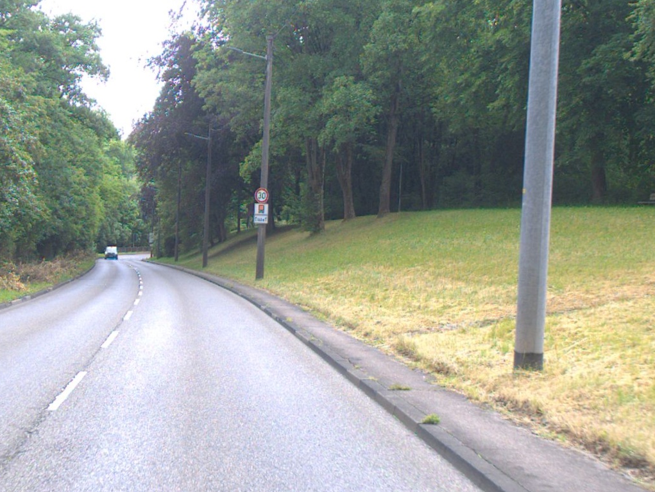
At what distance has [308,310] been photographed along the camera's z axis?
24.9m

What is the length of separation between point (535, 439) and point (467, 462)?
3.43 feet

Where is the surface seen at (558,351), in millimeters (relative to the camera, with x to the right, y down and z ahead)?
(2786, 1217, 12906)

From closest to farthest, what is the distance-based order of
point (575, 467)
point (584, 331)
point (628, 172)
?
point (575, 467)
point (584, 331)
point (628, 172)

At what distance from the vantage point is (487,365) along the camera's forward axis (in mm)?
12397

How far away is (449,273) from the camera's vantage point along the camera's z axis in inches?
1077

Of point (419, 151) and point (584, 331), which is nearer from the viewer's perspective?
point (584, 331)

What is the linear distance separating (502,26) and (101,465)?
144ft

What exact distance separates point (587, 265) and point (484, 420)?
1390 cm

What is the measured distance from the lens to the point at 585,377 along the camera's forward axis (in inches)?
414

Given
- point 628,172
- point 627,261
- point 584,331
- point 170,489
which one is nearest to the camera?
point 170,489

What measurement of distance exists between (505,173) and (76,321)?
158ft

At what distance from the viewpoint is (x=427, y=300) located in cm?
2143

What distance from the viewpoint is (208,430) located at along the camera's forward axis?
351 inches

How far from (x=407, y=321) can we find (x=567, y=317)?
3855 mm

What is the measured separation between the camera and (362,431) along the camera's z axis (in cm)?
899

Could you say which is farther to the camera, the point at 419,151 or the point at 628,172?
the point at 419,151

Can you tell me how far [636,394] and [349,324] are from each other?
1112 cm

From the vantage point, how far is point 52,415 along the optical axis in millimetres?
9385

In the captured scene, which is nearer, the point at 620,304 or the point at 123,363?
the point at 123,363

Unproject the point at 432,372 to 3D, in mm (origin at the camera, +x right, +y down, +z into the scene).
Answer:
(1271, 1468, 12818)

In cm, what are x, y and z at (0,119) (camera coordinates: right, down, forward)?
(-1002, -369, 3100)

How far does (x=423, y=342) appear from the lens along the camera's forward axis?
15.0 metres
